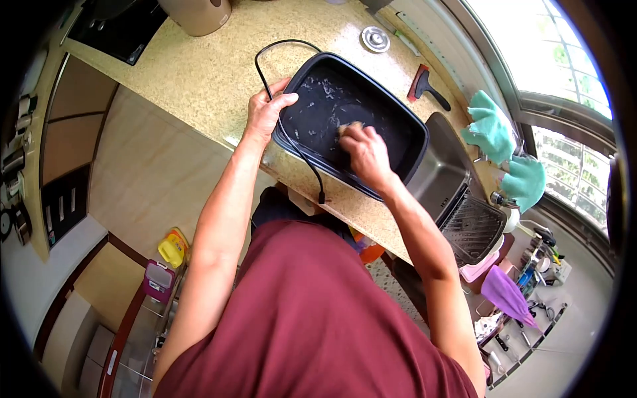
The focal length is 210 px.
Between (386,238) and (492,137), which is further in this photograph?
(386,238)

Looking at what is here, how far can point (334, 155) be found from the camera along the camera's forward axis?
0.47m

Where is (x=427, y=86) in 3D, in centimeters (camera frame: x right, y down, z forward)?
(34.8, -35.6, 46.3)

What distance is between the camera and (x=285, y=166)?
0.52 metres

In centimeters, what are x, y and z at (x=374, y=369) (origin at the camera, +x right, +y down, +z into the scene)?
(6.4, 16.4, 14.9)

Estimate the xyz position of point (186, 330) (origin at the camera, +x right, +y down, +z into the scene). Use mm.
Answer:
(-147, 147, 174)

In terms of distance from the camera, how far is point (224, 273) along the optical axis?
285 mm

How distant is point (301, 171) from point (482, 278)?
3.121 feet

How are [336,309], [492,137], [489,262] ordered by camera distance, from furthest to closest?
[489,262] > [492,137] > [336,309]

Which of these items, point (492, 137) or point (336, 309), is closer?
point (336, 309)

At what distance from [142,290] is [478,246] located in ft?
6.64

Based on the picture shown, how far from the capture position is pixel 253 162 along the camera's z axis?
350mm

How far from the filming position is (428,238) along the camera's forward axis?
31.9cm

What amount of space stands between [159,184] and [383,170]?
151.9 cm

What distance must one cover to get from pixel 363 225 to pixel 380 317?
1.406ft

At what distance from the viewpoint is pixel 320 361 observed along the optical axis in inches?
6.22

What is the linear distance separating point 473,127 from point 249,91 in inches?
22.72

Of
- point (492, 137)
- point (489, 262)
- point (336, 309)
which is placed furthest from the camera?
point (489, 262)

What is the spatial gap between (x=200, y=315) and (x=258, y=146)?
28.9 cm

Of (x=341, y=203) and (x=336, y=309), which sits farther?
(x=341, y=203)

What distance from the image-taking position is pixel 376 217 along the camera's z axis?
0.63 metres

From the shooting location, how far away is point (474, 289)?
71.0 centimetres

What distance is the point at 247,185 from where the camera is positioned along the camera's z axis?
1.126 ft
